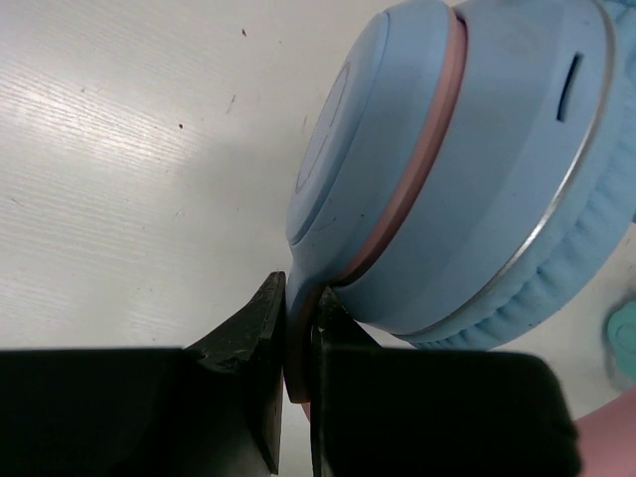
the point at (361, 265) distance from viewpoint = 9.6 cm.
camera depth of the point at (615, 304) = 49.8 cm.
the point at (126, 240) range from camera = 32.1 cm.
